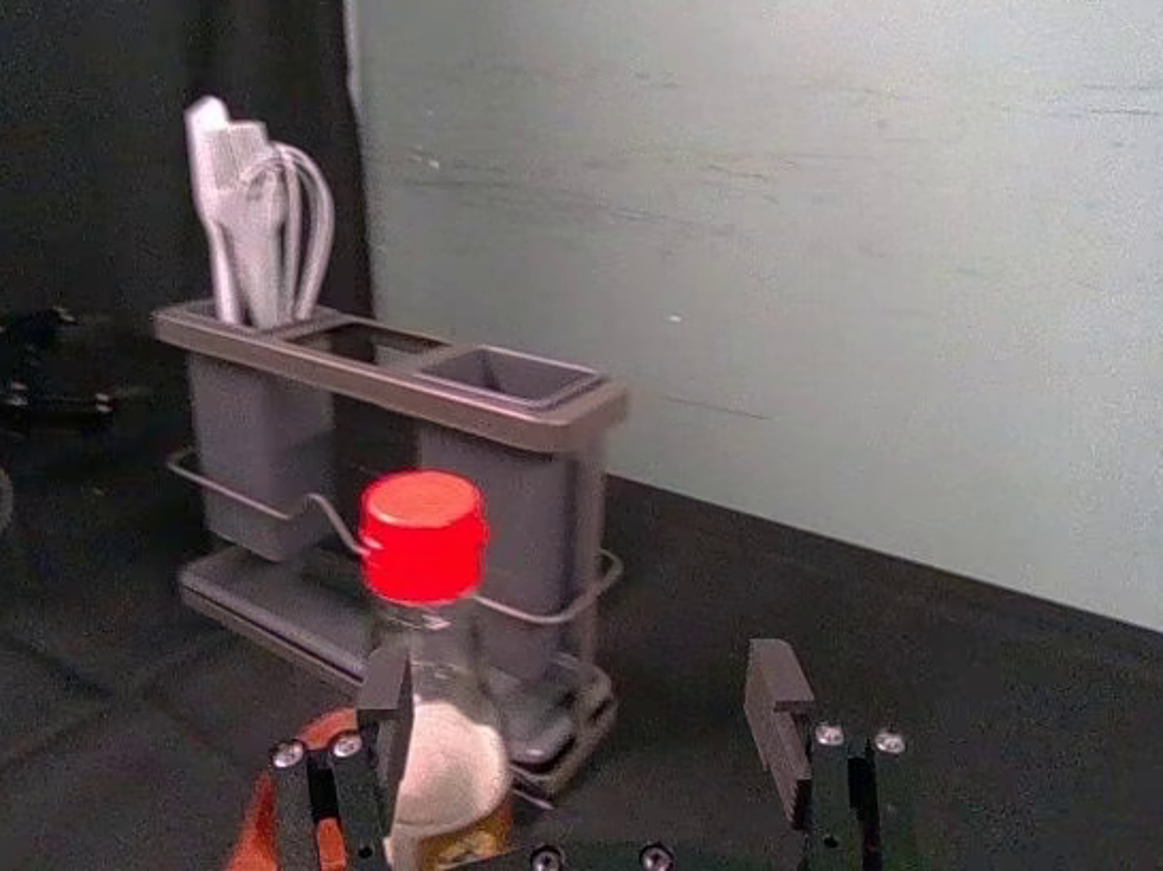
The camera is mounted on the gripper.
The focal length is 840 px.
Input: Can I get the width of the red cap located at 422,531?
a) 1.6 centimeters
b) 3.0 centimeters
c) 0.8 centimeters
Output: b
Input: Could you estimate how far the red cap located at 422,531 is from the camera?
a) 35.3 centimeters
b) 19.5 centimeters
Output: b
